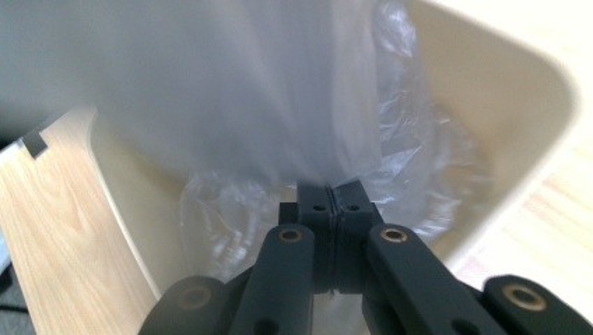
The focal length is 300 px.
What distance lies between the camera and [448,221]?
0.220 m

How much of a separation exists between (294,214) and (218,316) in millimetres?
43

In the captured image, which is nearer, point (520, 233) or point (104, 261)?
point (520, 233)

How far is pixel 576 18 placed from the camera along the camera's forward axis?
270mm

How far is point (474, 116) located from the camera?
23.4 centimetres

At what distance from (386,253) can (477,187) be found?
0.651 feet

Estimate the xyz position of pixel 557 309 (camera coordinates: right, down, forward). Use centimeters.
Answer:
(4.5, 2.4, 5.2)

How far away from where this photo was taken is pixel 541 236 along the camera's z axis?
206 millimetres

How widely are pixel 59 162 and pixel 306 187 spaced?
0.364m

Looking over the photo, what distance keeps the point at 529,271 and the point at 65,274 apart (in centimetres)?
37.8

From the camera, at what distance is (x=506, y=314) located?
0.052 meters

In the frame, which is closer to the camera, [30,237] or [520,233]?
[520,233]

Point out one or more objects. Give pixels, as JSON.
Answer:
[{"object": "bin", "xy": [532, 91]}]

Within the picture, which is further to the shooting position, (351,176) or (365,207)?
(351,176)

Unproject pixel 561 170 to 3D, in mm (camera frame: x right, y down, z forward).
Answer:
(195, 2, 220)

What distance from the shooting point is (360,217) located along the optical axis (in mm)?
82

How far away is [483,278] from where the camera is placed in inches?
7.99

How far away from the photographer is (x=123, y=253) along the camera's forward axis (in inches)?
10.77
